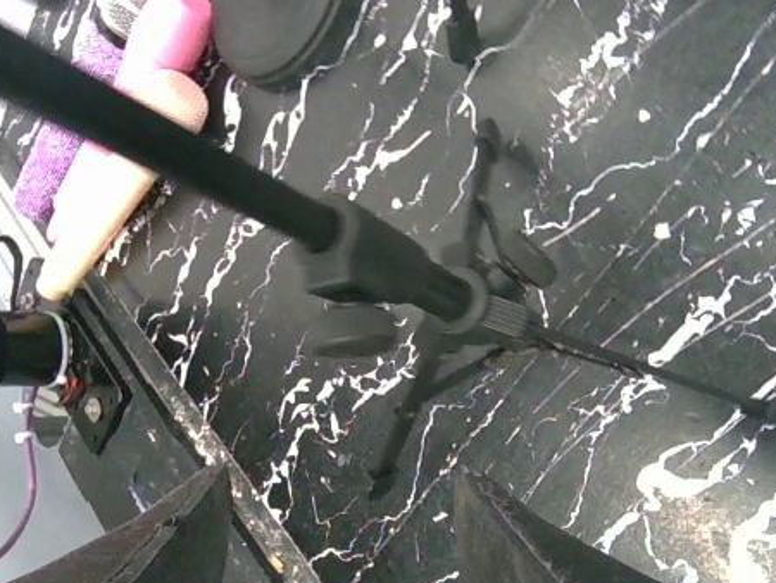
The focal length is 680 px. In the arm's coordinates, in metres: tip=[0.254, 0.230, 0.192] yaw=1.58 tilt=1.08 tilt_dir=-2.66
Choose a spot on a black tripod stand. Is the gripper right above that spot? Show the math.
Black tripod stand: at (359, 264)
Spot straight below the gripper: (617, 452)
Offset right in the picture: about 0.001 m
Offset up in the picture: about 0.049 m
Picture right, in the arm's axes = (cos(yaw), sin(yaw)) = (cos(1.58), sin(1.58)) = (-0.009, 1.000)
Picture up, in the arm's axes = (-sin(yaw), cos(yaw)) = (-1.000, -0.009)
Move = offset right * picture right + offset up * picture up = 0.001 * (-0.009, 1.000) + 0.049 * (-1.000, -0.009) = (-0.049, 0.001) m
New position = tip + move = (0.254, 0.230) + (-0.049, 0.001) = (0.205, 0.231) m
Length of the move = sqrt((-0.049)^2 + 0.001^2) = 0.049 m
Lined up (within 0.02 m)? 0.049 >= 0.02, so no
